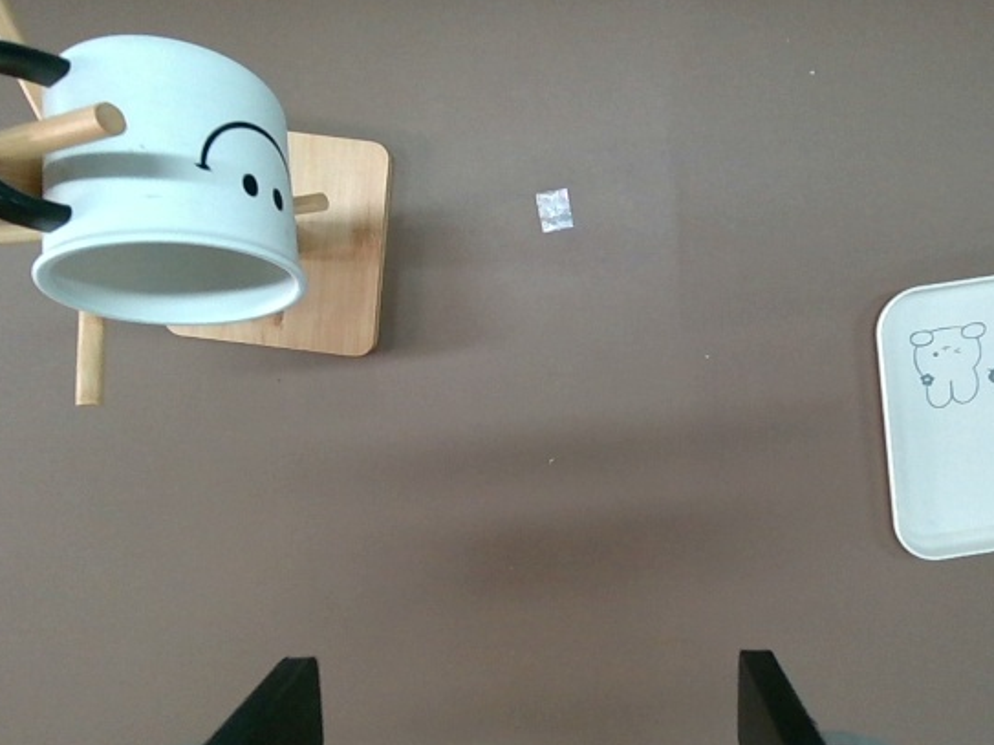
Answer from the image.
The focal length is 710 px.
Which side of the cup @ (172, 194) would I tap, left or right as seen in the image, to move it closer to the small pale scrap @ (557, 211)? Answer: Left
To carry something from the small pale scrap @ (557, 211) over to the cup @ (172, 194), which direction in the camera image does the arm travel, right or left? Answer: Left
